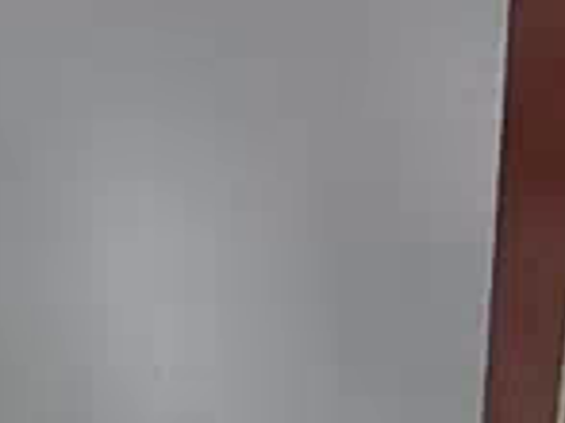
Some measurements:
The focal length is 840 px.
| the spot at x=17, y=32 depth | 25 centimetres |
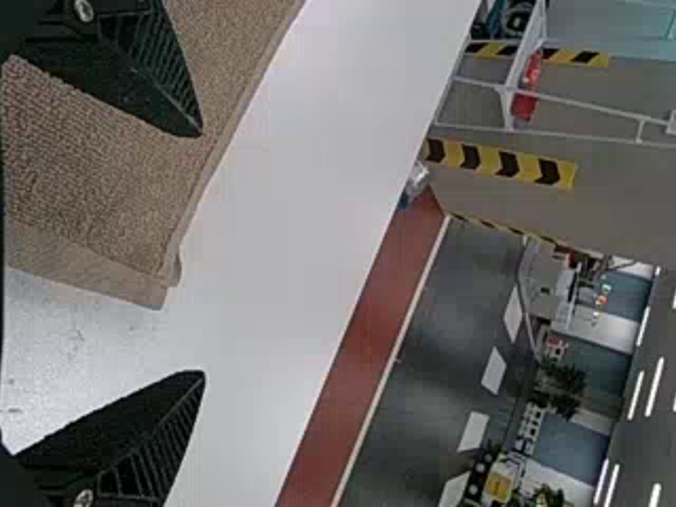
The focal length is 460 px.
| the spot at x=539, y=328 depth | 958 centimetres |
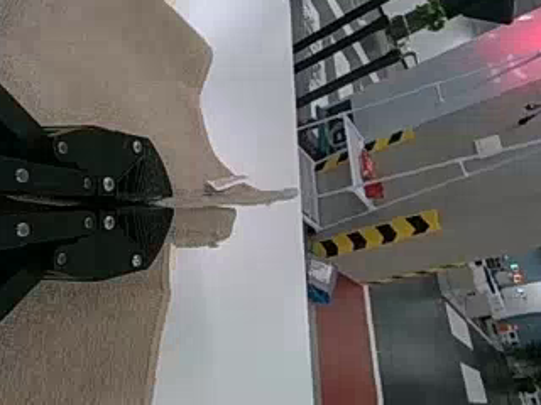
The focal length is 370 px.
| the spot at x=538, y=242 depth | 221 centimetres |
